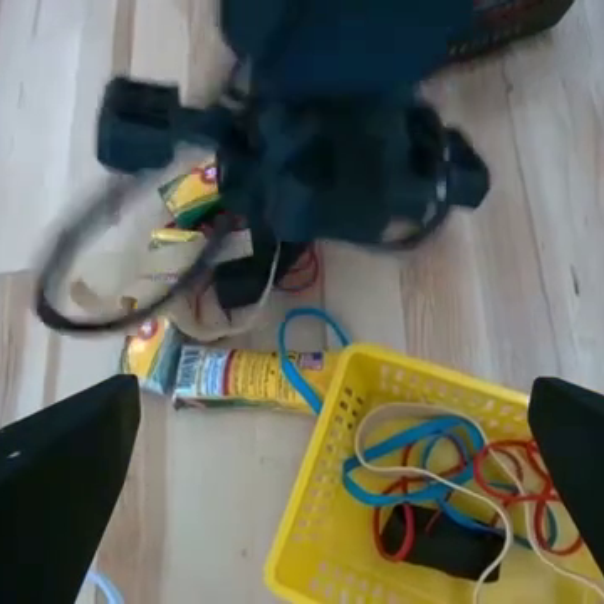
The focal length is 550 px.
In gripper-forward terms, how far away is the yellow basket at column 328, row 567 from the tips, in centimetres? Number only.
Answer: 10.0
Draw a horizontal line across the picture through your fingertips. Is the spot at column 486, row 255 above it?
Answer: yes
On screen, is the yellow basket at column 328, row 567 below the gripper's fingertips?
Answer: yes
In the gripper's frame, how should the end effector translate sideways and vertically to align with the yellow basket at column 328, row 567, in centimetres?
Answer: 0.9 right; 15.1 down
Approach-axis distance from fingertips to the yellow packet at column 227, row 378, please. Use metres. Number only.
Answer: 0.161
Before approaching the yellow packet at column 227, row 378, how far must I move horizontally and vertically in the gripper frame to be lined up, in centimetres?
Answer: 4.2 left; 8.3 down
